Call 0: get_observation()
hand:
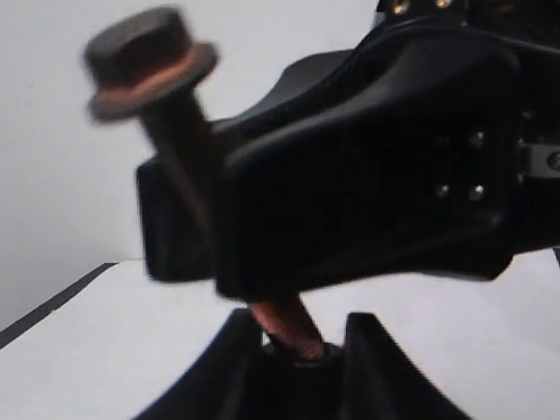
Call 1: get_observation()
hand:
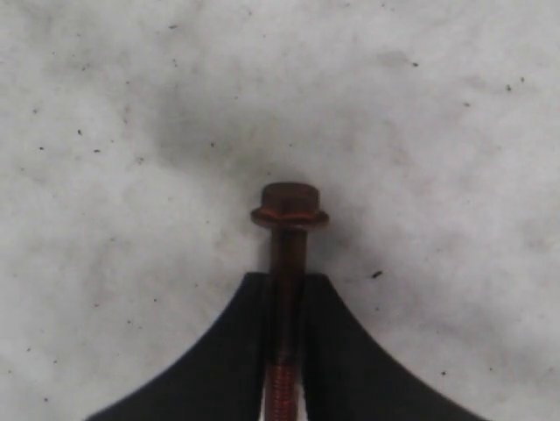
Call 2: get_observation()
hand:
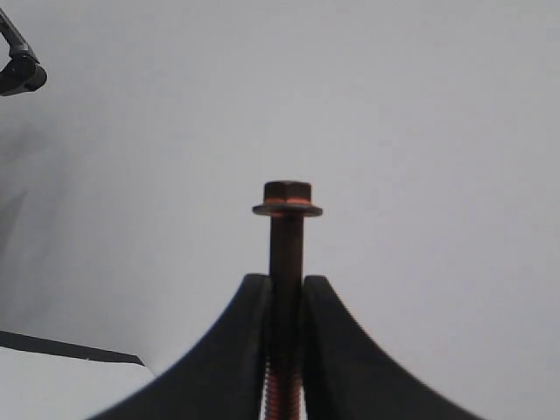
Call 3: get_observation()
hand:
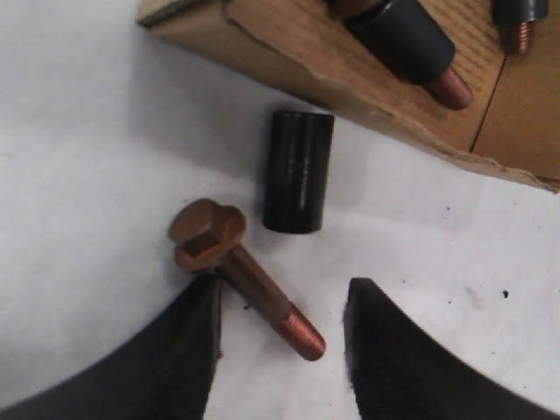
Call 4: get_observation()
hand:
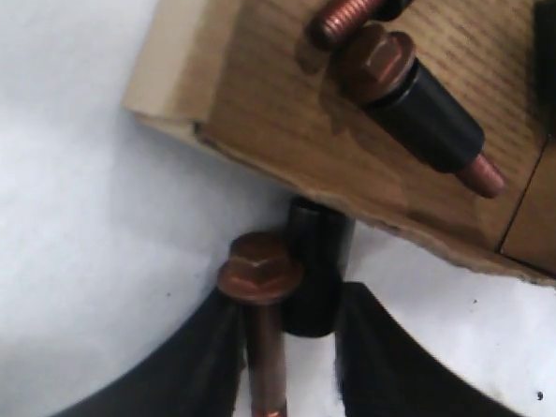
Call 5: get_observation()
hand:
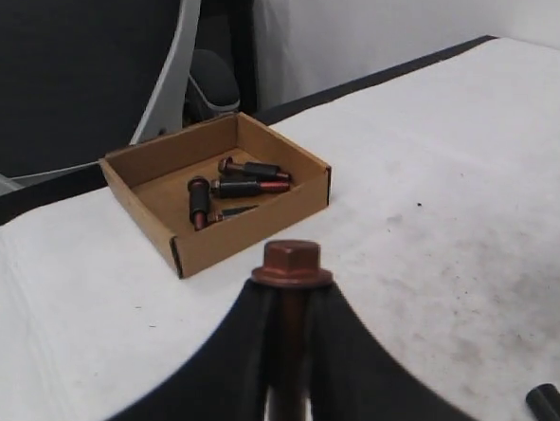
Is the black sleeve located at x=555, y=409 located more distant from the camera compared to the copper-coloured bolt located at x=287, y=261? yes
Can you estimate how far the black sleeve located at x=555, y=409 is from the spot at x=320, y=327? My estimate is 0.227 metres.
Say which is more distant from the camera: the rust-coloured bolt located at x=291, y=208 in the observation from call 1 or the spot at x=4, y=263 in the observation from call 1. The spot at x=4, y=263 in the observation from call 1, by depth.
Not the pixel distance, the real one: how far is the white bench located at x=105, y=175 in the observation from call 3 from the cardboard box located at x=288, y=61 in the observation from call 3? It's about 0.051 metres.
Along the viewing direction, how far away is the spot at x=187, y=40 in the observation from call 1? I'd estimate 0.123 metres.
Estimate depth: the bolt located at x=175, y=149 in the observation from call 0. It's about 0.086 metres away.
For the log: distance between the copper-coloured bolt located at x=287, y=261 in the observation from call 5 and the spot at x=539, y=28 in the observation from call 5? About 0.792 metres, straight-line.
